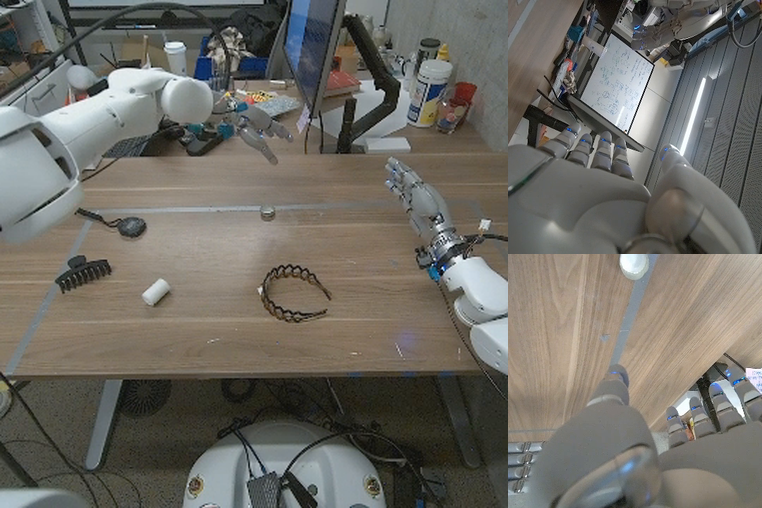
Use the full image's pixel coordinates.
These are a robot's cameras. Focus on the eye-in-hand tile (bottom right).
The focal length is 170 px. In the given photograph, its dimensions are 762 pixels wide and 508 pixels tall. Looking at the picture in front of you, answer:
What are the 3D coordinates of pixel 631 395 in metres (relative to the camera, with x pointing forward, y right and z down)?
(0.540, -0.004, 0.042)

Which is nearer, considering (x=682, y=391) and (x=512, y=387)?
(x=512, y=387)

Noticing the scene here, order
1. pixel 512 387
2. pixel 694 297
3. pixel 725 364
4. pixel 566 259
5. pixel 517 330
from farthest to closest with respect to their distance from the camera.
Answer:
pixel 725 364 → pixel 512 387 → pixel 517 330 → pixel 694 297 → pixel 566 259

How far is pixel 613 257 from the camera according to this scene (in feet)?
0.821

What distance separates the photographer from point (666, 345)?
38.6cm

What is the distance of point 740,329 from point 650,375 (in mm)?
242

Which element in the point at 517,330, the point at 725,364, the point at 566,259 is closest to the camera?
the point at 566,259

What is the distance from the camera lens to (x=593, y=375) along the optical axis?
17.33 inches

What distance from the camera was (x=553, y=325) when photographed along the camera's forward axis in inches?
12.84

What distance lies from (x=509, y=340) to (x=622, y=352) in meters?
0.183

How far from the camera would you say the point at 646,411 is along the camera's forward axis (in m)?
0.643

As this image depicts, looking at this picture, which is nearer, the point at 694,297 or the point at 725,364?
the point at 694,297

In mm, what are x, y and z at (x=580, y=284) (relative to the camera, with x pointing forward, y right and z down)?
(277, -72, -124)

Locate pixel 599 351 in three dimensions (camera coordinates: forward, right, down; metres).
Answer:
(0.382, -0.066, -0.054)

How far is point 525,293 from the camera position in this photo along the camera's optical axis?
0.929ft

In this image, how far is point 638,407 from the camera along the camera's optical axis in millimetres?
607

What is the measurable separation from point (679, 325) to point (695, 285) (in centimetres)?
7.5

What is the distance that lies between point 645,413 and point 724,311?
42.7 centimetres

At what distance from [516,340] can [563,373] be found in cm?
10.2

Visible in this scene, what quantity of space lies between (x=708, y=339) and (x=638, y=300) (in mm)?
188

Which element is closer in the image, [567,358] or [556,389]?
[567,358]

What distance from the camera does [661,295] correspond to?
29.4cm

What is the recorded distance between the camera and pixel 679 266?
0.260 m
